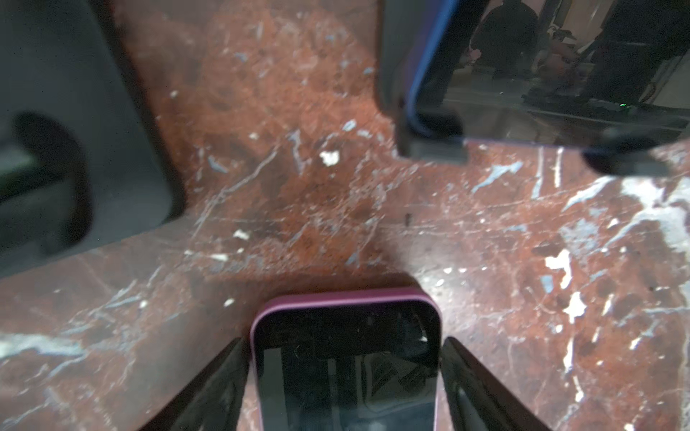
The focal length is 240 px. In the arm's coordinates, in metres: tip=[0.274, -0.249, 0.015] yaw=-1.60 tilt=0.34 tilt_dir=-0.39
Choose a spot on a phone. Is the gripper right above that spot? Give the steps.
Phone: at (346, 349)
Spot straight below the gripper: (344, 350)
Error right in the image ≈ 0.000 m
Error up in the image ≈ 0.005 m
Image right, in the arm's axes = (cos(yaw), sin(yaw)) = (cos(-1.60), sin(-1.60)) = (-0.029, -1.000)
Image up, in the arm's axes = (-sin(yaw), cos(yaw)) = (1.000, -0.029)
Move = error right × image right + error up × image up = 0.000 × (-0.029, -1.000) + 0.005 × (1.000, -0.029) = (0.005, 0.000) m
New position = tip + move = (0.274, -0.249) + (0.005, 0.000) = (0.279, -0.249) m
Length of the move = √(0.005² + 0.000²) = 0.005 m
Lined up (within 0.02 m)? 0.005 < 0.02, so yes
